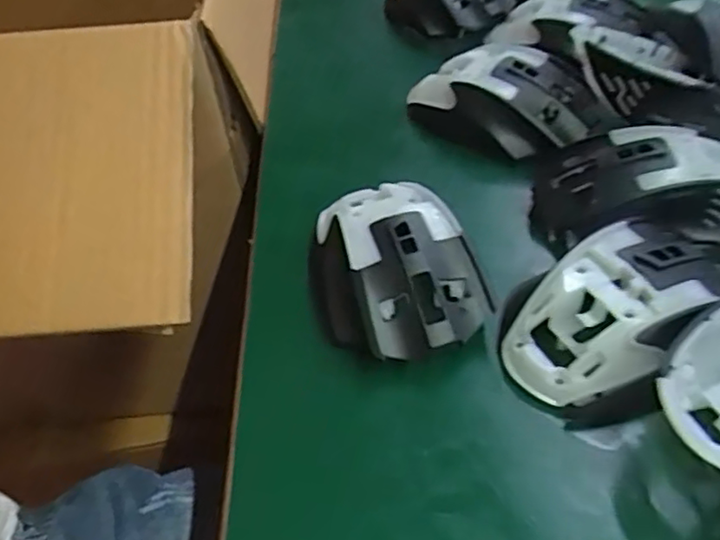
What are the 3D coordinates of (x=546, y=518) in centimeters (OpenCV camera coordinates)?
(6.7, 8.9, 23.6)

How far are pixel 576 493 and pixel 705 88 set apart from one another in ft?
0.715

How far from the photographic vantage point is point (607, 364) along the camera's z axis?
256 mm

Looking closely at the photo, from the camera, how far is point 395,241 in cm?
29.0

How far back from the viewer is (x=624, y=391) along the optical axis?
255 mm

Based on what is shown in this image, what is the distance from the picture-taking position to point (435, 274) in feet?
0.931

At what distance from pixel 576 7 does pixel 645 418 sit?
0.928 ft

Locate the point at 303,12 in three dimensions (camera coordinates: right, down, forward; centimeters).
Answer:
(-5.1, -22.9, 58.4)

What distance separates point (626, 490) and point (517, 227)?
0.145 m

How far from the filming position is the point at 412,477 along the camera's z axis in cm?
25.4

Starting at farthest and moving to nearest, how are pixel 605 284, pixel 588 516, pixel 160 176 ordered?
pixel 160 176
pixel 605 284
pixel 588 516

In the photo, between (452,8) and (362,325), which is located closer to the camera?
(362,325)

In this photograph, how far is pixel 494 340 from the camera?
28.4 centimetres

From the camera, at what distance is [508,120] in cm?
36.6

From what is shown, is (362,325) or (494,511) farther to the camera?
(362,325)

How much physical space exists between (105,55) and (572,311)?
0.944 feet

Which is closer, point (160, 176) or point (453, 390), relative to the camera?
point (453, 390)

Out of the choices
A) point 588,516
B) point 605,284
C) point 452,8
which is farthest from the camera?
point 452,8

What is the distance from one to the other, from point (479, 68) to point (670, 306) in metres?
0.194

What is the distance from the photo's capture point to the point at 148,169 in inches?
14.05

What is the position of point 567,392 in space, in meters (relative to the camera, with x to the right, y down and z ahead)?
(0.083, 0.049, 0.262)

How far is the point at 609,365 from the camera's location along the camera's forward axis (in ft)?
0.838

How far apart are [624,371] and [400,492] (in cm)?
9.8
